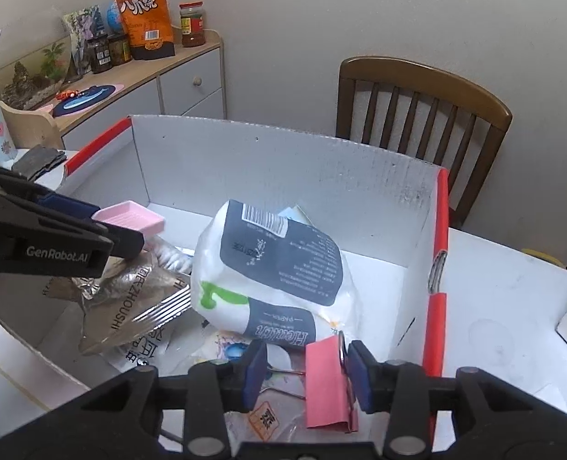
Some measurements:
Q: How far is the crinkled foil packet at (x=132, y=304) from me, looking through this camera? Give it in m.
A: 0.195 m.
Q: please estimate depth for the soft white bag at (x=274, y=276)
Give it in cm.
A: 21.3 cm.
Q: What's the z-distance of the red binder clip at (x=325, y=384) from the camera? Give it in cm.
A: 14.3 cm.
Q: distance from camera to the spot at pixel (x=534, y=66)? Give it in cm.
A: 62.4 cm.
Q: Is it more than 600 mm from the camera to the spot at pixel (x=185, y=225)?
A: Nope.
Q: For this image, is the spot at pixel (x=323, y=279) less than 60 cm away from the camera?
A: Yep.
